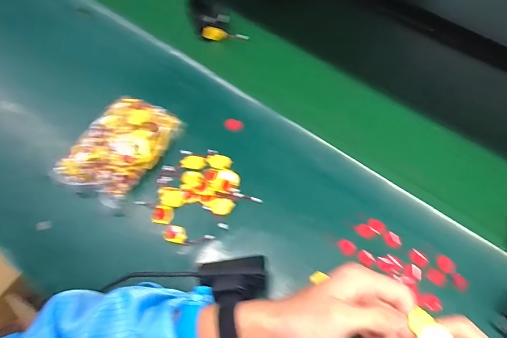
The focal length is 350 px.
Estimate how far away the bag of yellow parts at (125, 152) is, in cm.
46.2
